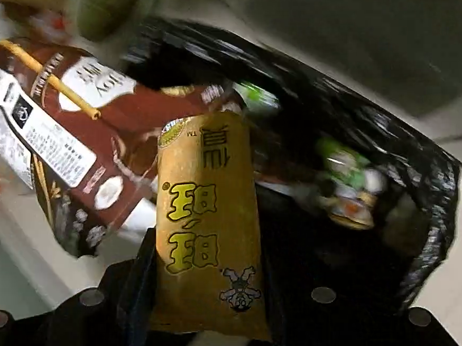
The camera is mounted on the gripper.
Q1. Give me the range from the camera to the yellow snack packet @ [204, 203].
A. 16 centimeters
B. 11 centimeters
A1. B

Q2. Is the breadth of the yellow snack packet @ [204, 203] smaller than 6 centimeters?
A. No
B. Yes
A2. B

